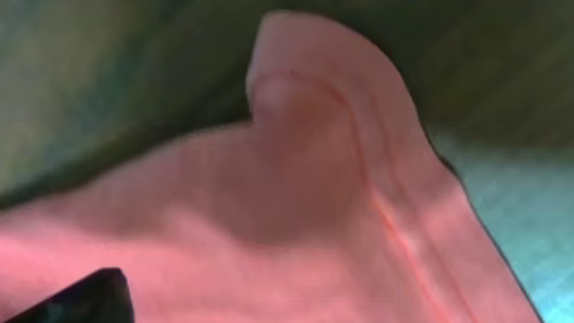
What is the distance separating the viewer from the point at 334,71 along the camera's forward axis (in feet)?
0.416

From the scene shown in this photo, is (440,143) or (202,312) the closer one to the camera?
(440,143)

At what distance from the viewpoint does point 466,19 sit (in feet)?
0.386

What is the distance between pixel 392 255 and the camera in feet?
0.437

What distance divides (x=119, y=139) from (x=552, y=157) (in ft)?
0.314

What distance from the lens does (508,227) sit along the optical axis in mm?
126

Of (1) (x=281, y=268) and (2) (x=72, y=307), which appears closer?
(2) (x=72, y=307)

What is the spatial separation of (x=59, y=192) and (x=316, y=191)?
0.196 ft

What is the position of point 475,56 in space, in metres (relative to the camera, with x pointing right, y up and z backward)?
(0.039, 0.022, -0.119)

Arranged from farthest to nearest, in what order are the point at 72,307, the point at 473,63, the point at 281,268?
the point at 281,268
the point at 473,63
the point at 72,307

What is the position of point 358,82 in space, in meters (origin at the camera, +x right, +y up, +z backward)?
(0.015, 0.017, -0.126)

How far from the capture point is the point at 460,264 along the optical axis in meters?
0.130

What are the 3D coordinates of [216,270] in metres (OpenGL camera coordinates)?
(-0.015, -0.024, -0.143)

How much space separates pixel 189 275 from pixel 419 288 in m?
0.052

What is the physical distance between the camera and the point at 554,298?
0.416 feet

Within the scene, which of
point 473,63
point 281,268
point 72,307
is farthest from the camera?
point 281,268

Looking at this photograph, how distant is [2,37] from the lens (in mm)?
145

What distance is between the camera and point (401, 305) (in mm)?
136

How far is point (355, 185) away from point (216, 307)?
1.72 inches

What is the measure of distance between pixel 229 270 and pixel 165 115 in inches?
1.48

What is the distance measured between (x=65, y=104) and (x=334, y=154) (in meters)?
0.062

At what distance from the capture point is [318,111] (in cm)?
13.0
